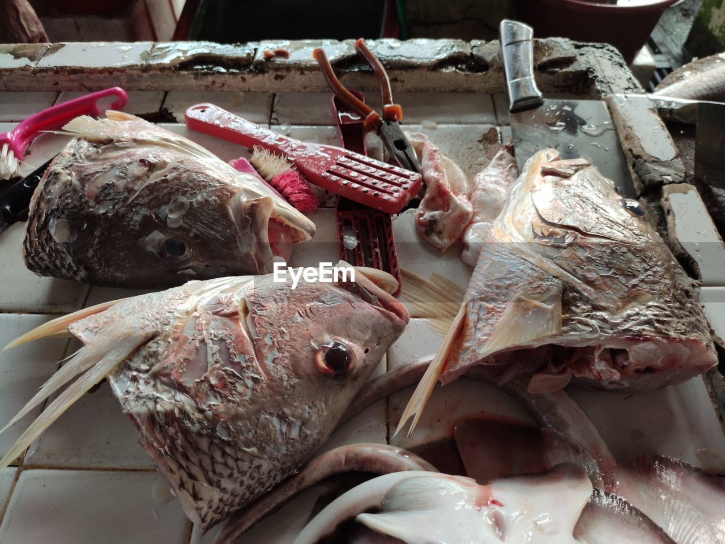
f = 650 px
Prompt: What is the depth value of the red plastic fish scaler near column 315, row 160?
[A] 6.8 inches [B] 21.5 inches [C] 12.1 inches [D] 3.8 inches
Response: [B] 21.5 inches

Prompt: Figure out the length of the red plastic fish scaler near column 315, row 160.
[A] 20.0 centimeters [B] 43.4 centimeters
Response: [A] 20.0 centimeters

